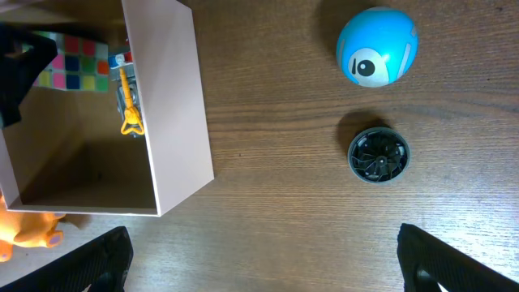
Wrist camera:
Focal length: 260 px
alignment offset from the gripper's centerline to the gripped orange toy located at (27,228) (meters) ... left by 0.30, down by 0.17
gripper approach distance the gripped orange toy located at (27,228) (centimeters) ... 19
